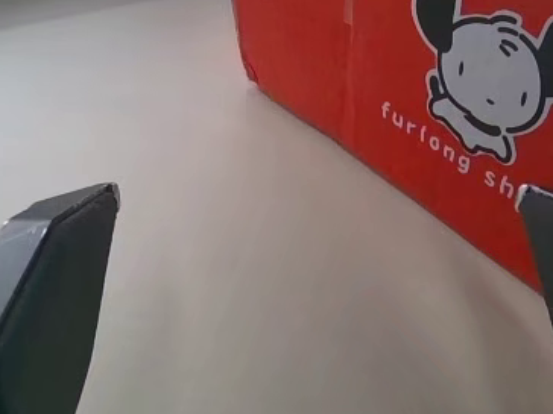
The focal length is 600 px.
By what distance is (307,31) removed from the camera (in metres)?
0.171

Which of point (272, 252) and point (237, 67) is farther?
point (237, 67)

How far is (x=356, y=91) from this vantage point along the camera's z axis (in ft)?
0.541

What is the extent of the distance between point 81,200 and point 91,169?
0.095m

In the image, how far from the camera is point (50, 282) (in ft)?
0.242

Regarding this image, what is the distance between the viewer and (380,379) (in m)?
0.126

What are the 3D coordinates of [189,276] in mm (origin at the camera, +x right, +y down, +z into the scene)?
(-22, 17, 149)

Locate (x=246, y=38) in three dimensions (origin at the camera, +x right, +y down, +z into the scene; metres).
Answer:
(-0.010, -0.056, 0.198)

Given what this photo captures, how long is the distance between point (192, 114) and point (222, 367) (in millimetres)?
96

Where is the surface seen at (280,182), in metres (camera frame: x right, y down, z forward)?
(0.001, -0.007, 0.172)

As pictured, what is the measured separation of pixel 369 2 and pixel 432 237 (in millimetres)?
61

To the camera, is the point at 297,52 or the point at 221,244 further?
the point at 297,52

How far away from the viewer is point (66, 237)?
0.261 feet

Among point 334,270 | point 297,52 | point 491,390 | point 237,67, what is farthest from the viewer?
point 237,67

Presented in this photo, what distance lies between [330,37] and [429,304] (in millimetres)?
76

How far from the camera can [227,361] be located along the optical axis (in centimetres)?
13.1

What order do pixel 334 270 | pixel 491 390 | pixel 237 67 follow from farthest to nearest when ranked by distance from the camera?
1. pixel 237 67
2. pixel 334 270
3. pixel 491 390

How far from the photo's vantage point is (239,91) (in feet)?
0.677

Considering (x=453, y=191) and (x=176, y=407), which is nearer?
(x=176, y=407)

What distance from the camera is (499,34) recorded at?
0.115 meters

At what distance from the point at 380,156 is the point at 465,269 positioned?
0.040 meters

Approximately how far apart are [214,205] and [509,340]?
0.268 ft

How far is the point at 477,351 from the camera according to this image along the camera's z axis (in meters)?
0.130
